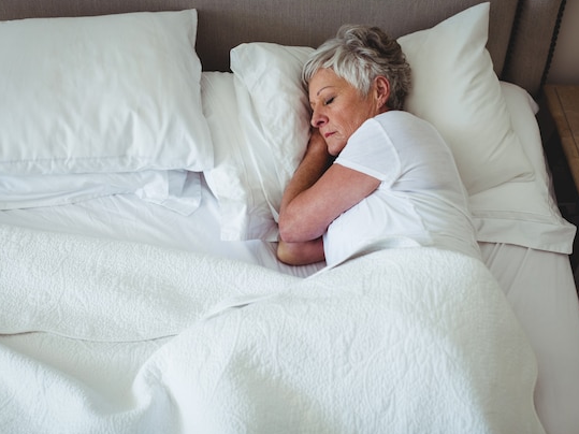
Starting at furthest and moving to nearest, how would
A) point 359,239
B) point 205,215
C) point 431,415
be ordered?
point 205,215 → point 359,239 → point 431,415

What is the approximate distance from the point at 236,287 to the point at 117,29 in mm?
732

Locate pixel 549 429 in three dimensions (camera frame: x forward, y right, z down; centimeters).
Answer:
(92, 44, 36)

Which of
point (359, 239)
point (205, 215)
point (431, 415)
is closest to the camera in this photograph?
point (431, 415)

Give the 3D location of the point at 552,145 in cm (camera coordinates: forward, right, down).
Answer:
(169, 82, -22)

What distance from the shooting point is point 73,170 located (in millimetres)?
1249

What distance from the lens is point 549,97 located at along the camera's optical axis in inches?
62.9

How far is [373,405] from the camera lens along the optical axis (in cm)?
82

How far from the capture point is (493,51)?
1.53 meters

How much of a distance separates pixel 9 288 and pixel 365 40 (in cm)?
95

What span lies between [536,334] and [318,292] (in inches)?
18.4

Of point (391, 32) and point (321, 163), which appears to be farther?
point (391, 32)

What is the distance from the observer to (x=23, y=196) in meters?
1.28

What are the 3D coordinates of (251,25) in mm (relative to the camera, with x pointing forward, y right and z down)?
(1508, -104, -531)

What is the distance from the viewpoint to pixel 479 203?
131cm

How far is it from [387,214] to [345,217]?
0.34ft

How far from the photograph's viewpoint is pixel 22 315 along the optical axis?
3.31 feet

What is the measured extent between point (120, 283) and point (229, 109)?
1.83ft

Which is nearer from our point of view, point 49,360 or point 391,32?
point 49,360

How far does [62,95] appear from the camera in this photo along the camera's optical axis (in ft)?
4.04

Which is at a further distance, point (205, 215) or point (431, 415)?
point (205, 215)

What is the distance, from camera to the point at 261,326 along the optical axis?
87 cm

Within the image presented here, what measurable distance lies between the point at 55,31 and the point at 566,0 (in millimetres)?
1377
